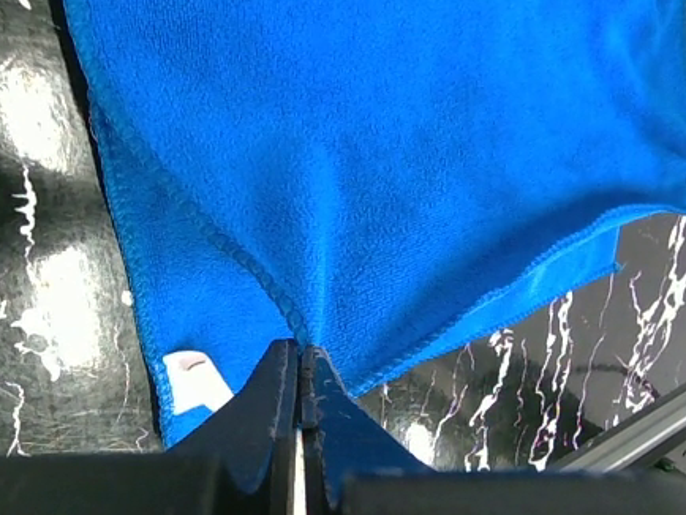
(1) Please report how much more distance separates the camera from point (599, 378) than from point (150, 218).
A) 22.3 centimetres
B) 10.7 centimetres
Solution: A
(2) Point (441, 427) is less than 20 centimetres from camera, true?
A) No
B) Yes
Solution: A
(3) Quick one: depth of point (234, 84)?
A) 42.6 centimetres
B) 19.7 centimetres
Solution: B
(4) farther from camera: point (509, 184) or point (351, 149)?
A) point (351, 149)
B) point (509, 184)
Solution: B
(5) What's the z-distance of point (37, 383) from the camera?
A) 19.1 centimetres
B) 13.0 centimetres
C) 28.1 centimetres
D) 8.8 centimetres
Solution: A
